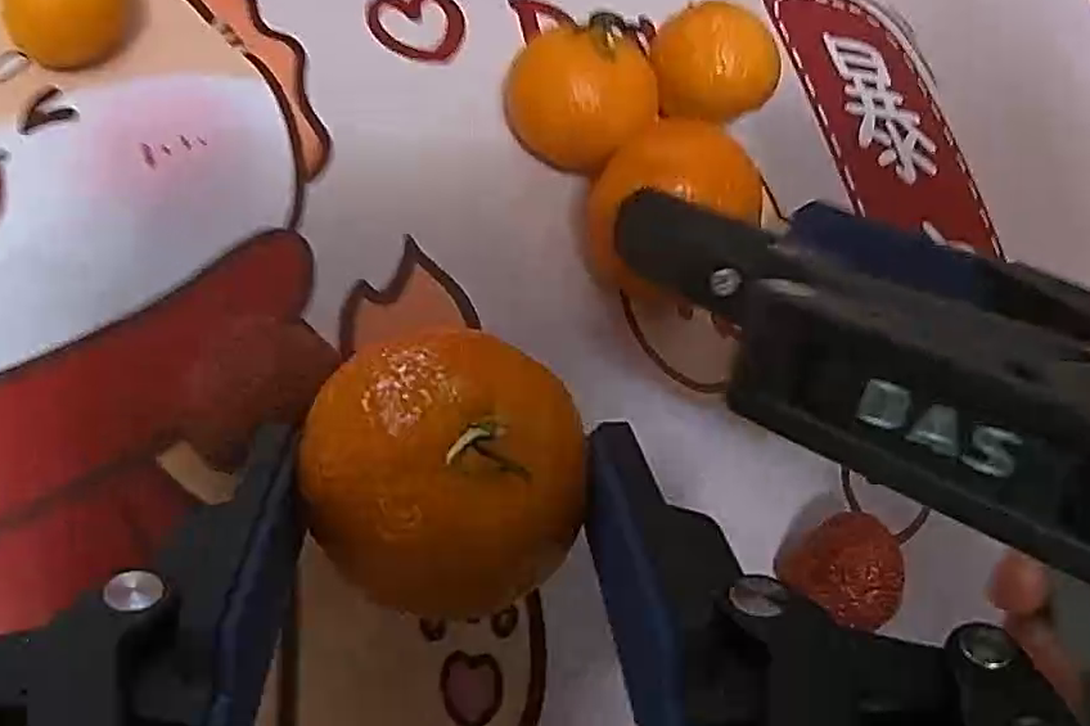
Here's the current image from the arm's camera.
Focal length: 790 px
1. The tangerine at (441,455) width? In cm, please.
4.2 cm
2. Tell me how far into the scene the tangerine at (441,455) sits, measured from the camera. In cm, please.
10.5 cm
